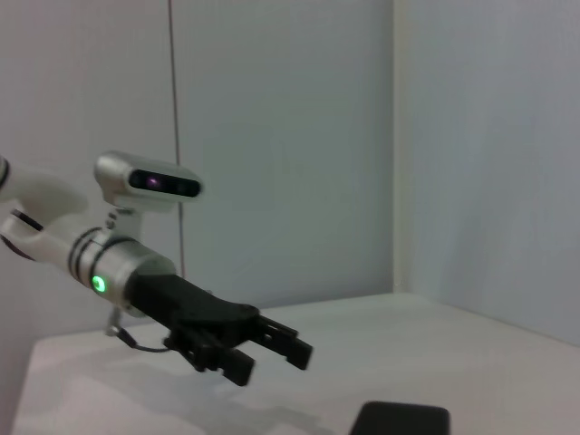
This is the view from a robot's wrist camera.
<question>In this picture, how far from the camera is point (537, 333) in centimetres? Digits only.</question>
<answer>68.3</answer>
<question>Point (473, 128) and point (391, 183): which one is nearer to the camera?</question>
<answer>point (473, 128)</answer>
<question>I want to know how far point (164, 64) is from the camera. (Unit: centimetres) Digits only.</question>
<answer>73.8</answer>
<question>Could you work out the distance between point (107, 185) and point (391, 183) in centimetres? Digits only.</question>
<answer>54.3</answer>
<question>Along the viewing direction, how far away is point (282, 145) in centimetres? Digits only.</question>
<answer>82.1</answer>
